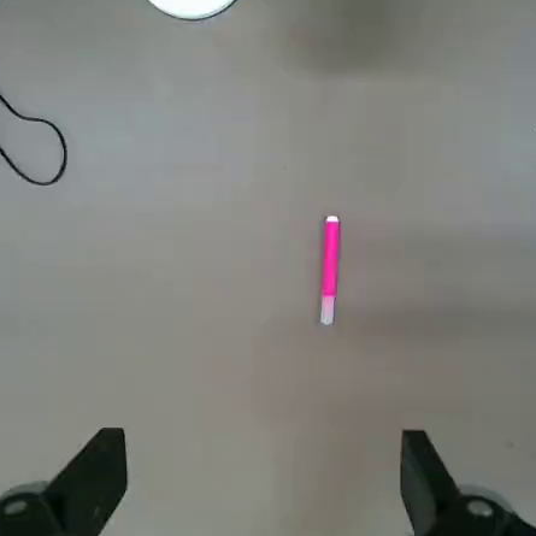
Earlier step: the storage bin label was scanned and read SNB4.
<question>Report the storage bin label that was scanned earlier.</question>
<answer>SNB4</answer>
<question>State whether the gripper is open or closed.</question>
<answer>Open</answer>
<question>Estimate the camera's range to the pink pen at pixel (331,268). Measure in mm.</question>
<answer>575 mm</answer>
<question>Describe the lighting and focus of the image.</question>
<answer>Soft, dim lighting; slightly soft focus</answer>
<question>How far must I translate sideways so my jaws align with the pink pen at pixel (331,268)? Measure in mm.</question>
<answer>Right by 51 mm</answer>
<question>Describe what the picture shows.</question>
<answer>A bright pink pen or marker with a pale end lies on a plain greyish surface, with black gripper fingers at the bottom corners, a looped black cable at the left and part of a white rounded object at the top.</answer>
